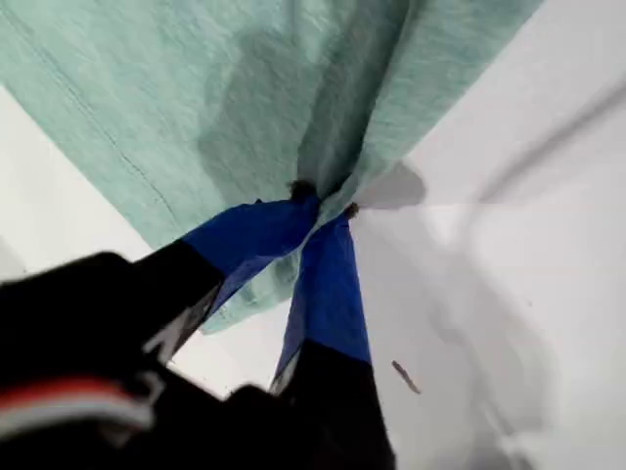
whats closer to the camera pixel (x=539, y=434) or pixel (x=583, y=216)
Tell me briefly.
Should be pixel (x=583, y=216).
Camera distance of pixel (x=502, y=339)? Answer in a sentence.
Its depth is about 14.7 cm.
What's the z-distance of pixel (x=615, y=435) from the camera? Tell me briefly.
Estimated at 14.9 cm.
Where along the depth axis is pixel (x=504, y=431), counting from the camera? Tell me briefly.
Somewhere near 17.0 cm.
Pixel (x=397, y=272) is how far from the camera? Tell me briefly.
About 14.9 cm from the camera.
